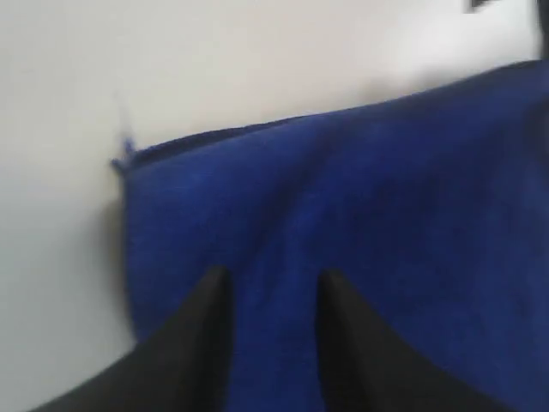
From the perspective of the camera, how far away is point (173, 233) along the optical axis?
224 mm

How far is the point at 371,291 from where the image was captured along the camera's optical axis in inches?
9.37

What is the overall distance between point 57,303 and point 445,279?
0.213 meters

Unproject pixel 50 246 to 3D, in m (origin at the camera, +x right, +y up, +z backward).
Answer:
(-0.118, -0.031, -0.225)

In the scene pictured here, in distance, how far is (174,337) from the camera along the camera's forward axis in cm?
8.0

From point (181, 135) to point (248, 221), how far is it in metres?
0.068

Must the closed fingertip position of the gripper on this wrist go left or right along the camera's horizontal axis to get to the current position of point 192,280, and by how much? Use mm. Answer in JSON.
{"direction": "left", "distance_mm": 42}

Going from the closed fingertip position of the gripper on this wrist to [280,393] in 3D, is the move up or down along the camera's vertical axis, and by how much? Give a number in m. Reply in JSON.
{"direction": "down", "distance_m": 0.072}

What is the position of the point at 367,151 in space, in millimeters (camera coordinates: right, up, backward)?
(58, 22, -262)

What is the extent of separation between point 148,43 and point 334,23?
12.4 cm

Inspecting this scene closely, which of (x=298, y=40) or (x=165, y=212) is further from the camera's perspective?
(x=298, y=40)

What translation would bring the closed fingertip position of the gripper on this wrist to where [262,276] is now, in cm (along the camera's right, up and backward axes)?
(-0.5, -1.6, -10.9)

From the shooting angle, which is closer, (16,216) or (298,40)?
(16,216)

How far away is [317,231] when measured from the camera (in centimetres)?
24.2

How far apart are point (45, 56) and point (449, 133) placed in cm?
25.5

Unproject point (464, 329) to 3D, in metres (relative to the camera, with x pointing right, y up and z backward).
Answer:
(0.108, -0.080, -0.242)

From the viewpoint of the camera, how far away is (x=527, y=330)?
0.815 feet

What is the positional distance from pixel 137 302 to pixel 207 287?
5.32 inches

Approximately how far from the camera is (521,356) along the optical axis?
243mm

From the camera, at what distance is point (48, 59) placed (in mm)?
253

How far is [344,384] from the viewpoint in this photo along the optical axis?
82 mm

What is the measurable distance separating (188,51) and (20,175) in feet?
0.398

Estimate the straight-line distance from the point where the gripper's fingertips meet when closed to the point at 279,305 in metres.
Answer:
0.111

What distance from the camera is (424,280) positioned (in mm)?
245
